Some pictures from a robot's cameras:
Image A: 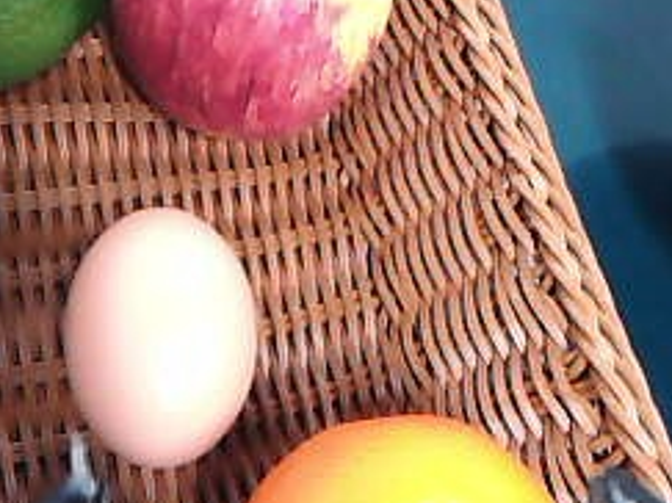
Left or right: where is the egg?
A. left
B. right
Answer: A.
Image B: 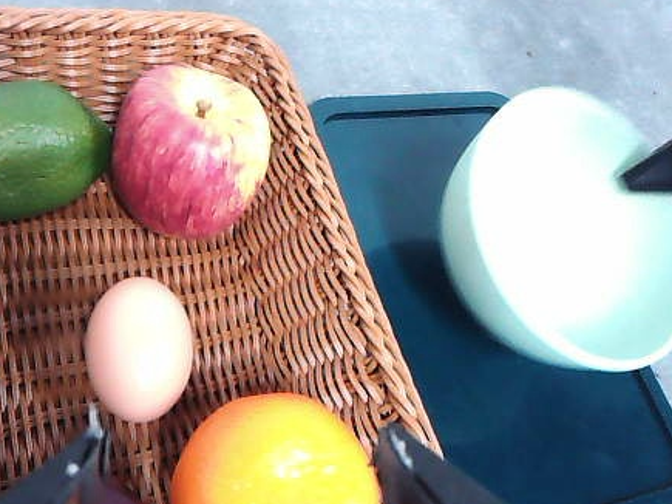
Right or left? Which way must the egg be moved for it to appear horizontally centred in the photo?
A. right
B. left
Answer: A.
